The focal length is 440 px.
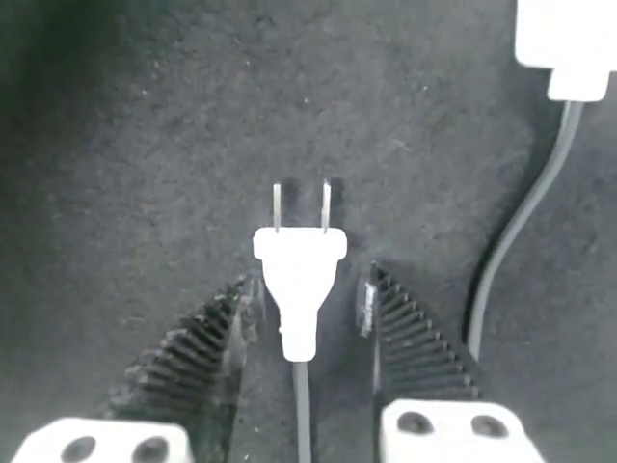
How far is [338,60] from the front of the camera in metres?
0.110

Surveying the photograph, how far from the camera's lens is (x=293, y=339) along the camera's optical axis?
0.122m

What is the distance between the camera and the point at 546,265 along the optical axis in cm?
13.2

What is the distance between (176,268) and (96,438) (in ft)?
0.207

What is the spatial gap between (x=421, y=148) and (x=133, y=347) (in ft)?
0.345

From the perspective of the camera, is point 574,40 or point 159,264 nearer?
point 574,40

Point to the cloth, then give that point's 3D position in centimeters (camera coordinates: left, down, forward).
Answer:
(117, 116), at (4.8, -2.8, 11.4)

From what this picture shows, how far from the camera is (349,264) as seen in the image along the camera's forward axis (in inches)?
5.13

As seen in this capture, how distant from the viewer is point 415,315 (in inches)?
4.24

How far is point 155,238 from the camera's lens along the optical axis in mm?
126

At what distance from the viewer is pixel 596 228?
5.06 inches

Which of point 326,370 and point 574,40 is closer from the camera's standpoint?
point 574,40

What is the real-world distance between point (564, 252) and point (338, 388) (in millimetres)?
81

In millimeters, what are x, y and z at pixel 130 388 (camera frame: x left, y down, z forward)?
(32, 30, 82)

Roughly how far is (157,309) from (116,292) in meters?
0.013

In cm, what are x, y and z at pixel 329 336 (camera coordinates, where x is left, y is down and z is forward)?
(-0.8, 3.5, 13.8)

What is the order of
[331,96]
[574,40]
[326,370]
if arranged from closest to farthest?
[574,40] → [331,96] → [326,370]

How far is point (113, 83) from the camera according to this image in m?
0.111
